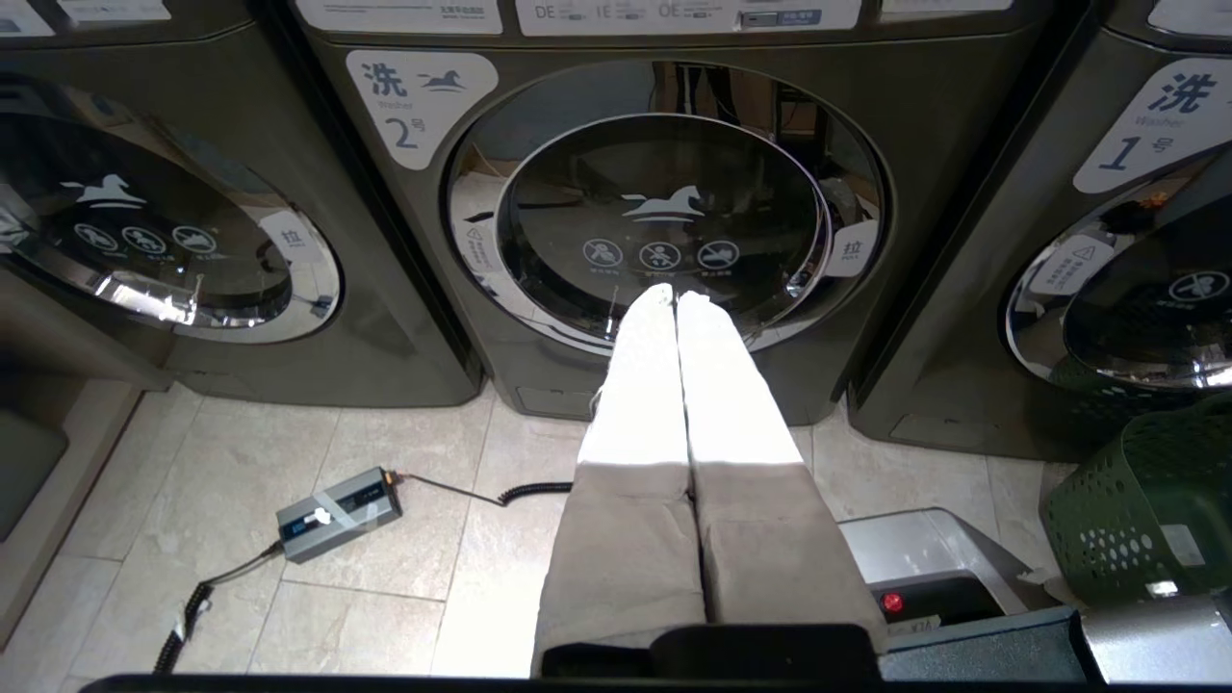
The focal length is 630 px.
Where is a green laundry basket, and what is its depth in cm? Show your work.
Pixel: (1140, 508)
Opposite edges: (1132, 421), (1154, 583)
Size in the image = sqrt((1154 - 1132)^2 + (583 - 421)^2) = 163 px
True size: about 22.8 cm
Distance from the camera = focal length * true size / size in the image = 630 * 22.8 / 163 = 88.1 cm
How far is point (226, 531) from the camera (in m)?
1.259
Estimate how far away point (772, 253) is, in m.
0.795
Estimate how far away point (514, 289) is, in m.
0.887
